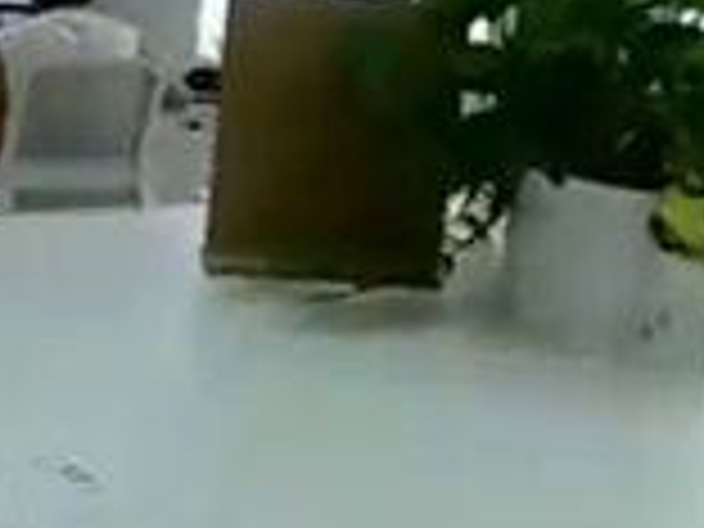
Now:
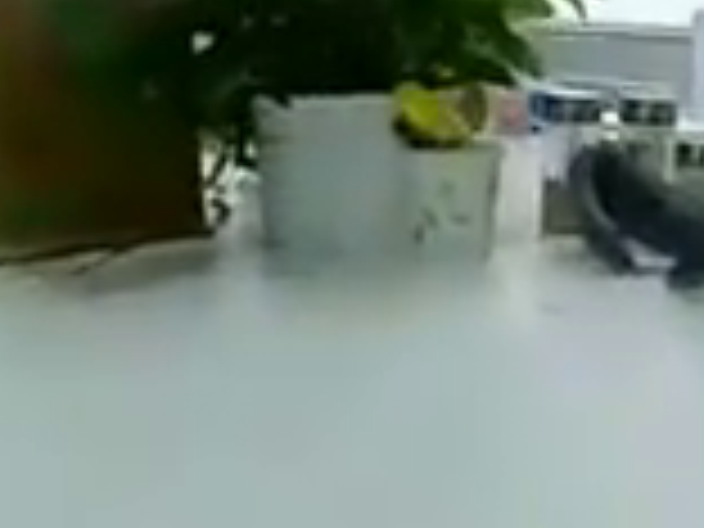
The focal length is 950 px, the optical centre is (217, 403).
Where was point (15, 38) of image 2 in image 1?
[306, 57]
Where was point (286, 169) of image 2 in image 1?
[539, 243]
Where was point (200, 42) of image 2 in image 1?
[474, 102]
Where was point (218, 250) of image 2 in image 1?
[447, 305]
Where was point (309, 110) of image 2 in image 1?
[578, 193]
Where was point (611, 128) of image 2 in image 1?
out of view
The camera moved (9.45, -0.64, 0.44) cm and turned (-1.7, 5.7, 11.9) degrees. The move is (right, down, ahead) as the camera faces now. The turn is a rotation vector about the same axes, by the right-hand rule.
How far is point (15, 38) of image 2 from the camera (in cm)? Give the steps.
Match in image 1: (306, 57)
Lens distortion: too large to triangulate
Depth ≈ 73.6 cm
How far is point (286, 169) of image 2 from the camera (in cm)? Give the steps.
Match in image 1: (539, 243)
Lens distortion: too large to triangulate
Depth ≈ 71.9 cm
